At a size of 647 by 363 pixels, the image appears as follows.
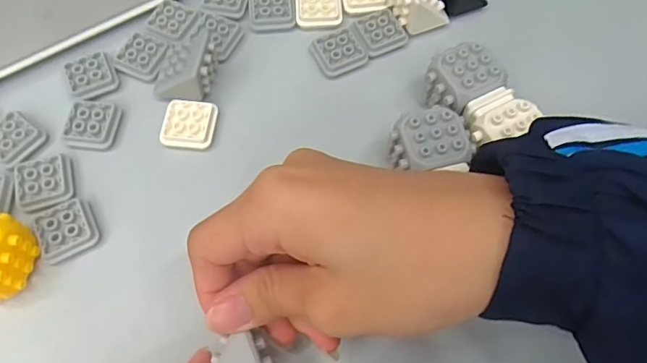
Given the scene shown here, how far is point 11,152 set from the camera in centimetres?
25.8

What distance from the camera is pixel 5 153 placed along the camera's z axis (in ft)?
0.845

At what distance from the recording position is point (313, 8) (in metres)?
0.297

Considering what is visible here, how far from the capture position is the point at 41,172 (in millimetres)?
253

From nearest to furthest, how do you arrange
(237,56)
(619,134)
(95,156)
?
(619,134) < (95,156) < (237,56)

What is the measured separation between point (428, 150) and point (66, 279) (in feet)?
0.602

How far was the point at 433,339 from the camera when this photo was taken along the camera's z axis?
0.230 metres

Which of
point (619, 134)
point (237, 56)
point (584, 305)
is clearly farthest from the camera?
point (237, 56)

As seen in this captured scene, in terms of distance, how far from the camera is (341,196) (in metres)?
0.156

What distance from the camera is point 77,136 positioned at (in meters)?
0.262

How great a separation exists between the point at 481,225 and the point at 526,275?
2.0 cm

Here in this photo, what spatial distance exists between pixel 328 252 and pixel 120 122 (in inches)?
6.76

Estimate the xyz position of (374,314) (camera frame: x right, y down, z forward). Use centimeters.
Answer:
(1.6, 4.2, 15.7)

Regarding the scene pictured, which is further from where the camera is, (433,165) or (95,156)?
(95,156)

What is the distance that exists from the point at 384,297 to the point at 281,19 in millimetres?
199

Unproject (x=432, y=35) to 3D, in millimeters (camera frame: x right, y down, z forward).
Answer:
(66, -89, 301)

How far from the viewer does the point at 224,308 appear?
190mm

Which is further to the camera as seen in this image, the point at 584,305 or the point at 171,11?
the point at 171,11

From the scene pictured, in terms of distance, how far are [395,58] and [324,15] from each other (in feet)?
0.164

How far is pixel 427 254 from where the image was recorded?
14.8 cm

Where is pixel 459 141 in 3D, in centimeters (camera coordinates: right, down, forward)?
(6.3, -1.9, 22.9)

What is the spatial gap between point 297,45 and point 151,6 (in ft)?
0.296
